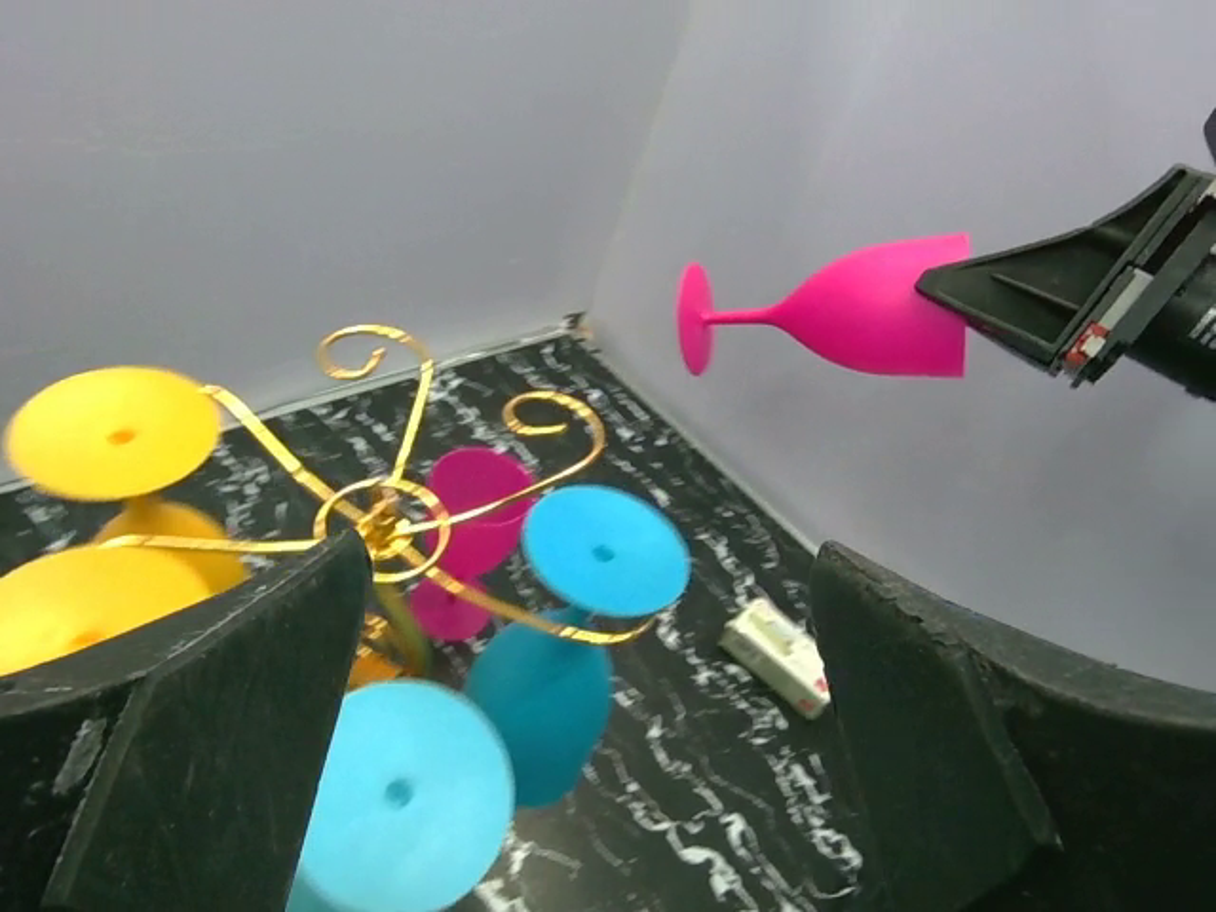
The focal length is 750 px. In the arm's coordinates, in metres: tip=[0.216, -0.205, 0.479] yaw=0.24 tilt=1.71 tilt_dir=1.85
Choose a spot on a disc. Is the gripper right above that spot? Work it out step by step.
Disc: pixel (111, 432)
Going straight down, the gripper lands at: (460, 834)
Gap right in the picture ≈ -0.165 m
Gap up in the picture ≈ 0.130 m
Picture right, in the arm's axes = (cos(yaw), sin(yaw)) = (cos(0.24), sin(0.24)) = (0.971, 0.238)
Picture up, in the arm's axes = (-sin(yaw), cos(yaw)) = (-0.238, 0.971)
Move = gap right × picture right + gap up × picture up = -0.165 × (0.971, 0.238) + 0.130 × (-0.238, 0.971) = (-0.191, 0.087) m
Target = tip + move = (0.216, -0.205) + (-0.191, 0.087) = (0.025, -0.118) m
Length of the move = √((-0.191)² + 0.087²) = 0.210 m
Lined up (within 0.02 m)? 0.210 ≥ 0.02, so no
